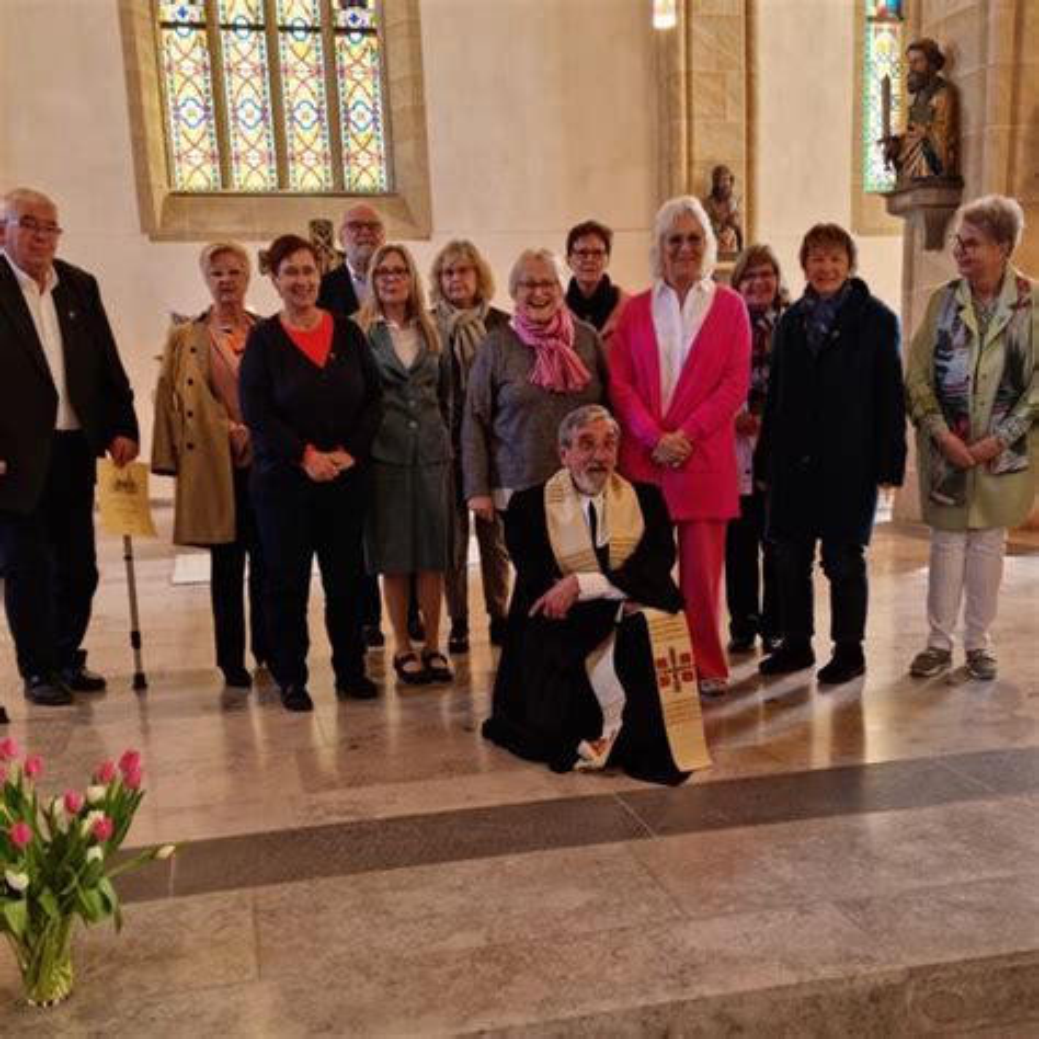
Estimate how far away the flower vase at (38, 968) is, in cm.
198.2
